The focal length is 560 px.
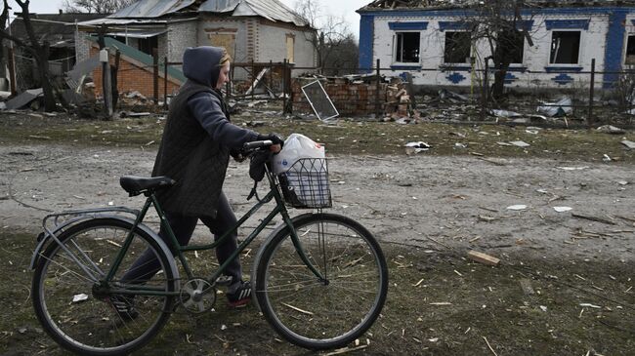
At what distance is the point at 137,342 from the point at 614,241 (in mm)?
4068

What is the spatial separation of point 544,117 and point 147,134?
990cm

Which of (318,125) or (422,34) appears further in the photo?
(422,34)

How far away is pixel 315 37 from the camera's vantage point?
36969 millimetres

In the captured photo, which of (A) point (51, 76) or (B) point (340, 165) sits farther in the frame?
(A) point (51, 76)

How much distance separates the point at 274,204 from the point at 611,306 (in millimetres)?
2302

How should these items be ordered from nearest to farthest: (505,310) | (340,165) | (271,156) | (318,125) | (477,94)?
(271,156) < (505,310) < (340,165) < (318,125) < (477,94)

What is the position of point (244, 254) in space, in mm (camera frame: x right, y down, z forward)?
(-593, 621, 4555)

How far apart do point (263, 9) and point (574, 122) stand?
20.4m

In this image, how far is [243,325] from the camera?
3346mm

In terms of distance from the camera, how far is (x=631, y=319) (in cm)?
348

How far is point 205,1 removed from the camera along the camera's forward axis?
30.4 m

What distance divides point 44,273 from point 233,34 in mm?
27548

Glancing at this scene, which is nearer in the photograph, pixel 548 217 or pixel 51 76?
pixel 548 217

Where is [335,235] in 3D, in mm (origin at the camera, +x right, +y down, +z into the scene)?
(105, 335, 3250)

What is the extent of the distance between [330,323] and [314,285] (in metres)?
0.25

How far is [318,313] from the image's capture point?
11.3ft

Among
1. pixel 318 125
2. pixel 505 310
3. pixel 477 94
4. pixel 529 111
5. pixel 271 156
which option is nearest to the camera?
pixel 271 156

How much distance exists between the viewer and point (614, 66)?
22.5 m

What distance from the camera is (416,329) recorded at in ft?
10.9

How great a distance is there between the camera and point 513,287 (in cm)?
394

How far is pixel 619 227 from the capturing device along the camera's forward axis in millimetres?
5293

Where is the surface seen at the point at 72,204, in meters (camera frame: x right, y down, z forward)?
(-2.64, 0.28, 6.04)
